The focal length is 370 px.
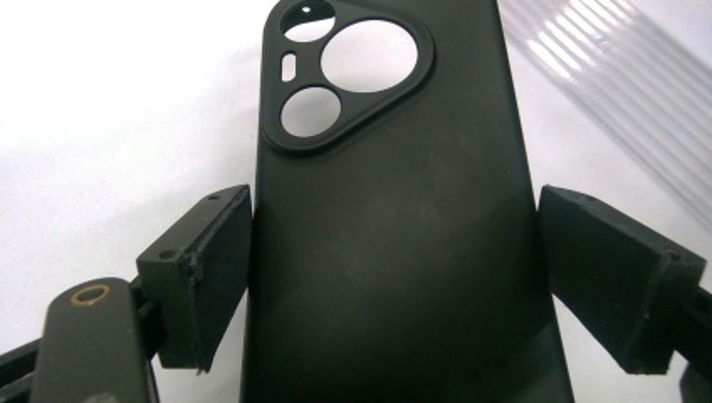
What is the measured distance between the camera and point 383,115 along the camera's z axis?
10.2cm

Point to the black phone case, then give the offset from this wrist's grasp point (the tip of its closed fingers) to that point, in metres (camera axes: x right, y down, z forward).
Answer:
(395,244), offset (0.000, 0.009, -0.019)

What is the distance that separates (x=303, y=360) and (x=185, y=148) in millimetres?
98

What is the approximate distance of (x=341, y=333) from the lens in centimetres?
8.7

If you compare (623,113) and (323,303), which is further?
(623,113)

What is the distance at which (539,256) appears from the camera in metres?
0.09

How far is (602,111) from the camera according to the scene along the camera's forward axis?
181mm

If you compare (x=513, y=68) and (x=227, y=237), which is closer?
(x=227, y=237)

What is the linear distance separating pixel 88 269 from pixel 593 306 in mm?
146

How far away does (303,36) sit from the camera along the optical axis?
17.4 centimetres

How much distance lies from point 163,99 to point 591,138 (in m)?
0.20

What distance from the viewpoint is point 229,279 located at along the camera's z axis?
0.08 meters

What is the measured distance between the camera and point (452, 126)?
99mm

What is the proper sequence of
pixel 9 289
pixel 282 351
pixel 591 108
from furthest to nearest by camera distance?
1. pixel 591 108
2. pixel 9 289
3. pixel 282 351

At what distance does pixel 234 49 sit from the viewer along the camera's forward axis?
165 mm

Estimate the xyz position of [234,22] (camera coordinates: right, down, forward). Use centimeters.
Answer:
(-5.8, -8.5, 17.2)

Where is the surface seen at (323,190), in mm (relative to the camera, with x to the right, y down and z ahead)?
(-9, -3, 99)

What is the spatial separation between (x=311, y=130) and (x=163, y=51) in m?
0.08
